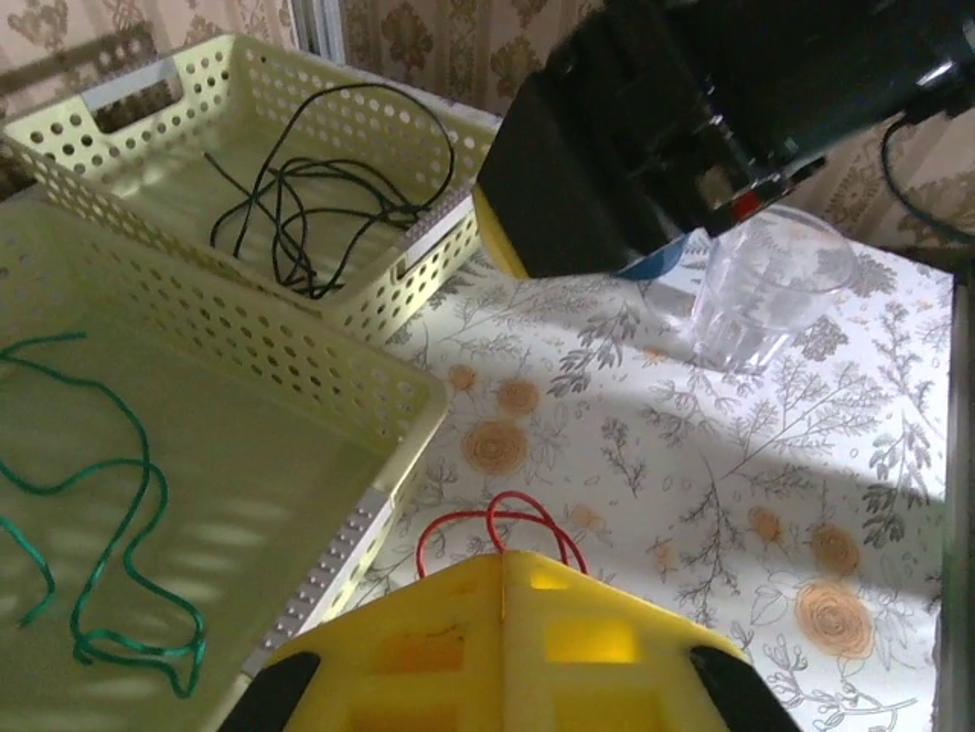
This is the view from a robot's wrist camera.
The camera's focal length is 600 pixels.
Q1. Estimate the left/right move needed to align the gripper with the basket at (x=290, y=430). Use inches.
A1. Left: 4.8 in.

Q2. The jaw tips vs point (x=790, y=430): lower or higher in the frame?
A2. Lower.

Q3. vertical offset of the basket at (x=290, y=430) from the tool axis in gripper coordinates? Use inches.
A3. Down: 4.5 in.

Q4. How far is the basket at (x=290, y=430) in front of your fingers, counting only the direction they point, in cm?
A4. 23.0 cm.

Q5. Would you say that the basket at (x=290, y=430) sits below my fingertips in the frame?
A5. No.

